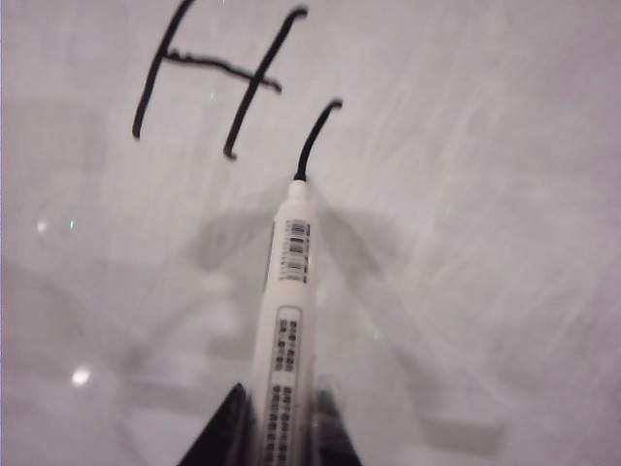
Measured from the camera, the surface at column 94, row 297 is 0.20 m away.
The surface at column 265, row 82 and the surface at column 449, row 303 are 0.11 m apart.
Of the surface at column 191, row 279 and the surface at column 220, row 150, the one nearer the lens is the surface at column 220, row 150.
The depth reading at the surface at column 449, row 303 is 0.17 m.
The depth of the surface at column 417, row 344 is 0.18 m.
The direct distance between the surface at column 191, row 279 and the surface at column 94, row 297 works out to 0.05 m.
